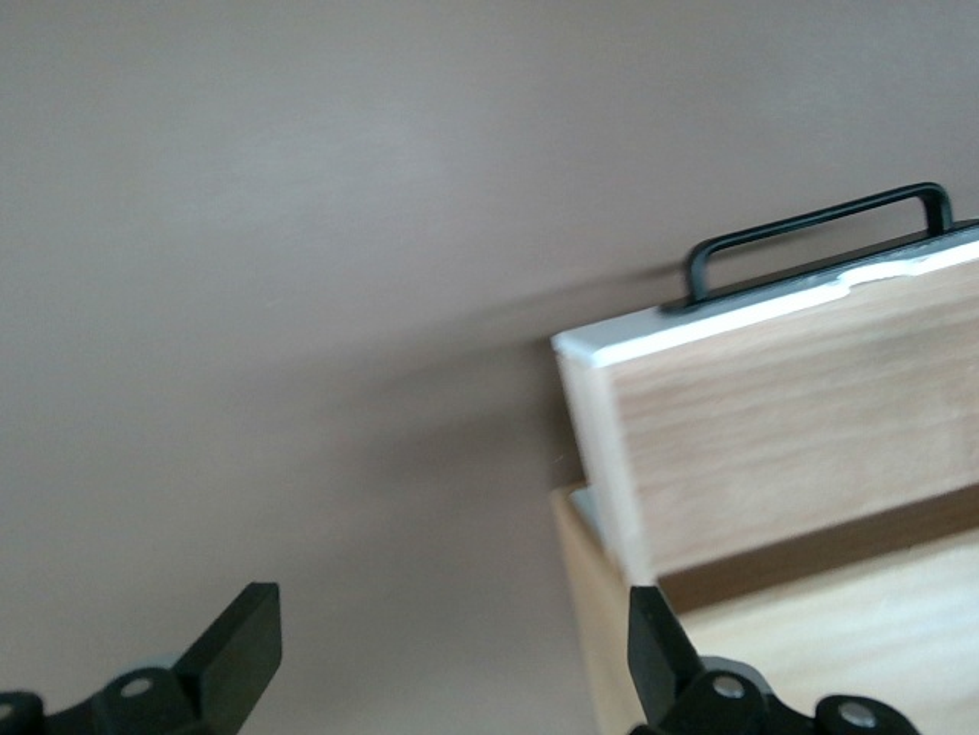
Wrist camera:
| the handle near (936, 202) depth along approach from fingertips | 22 cm |
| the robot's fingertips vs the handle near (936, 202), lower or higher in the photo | lower |
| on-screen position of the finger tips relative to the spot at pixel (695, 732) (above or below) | above |
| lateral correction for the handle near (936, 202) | right |
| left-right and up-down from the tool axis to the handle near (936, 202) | right: 29 cm; up: 15 cm |
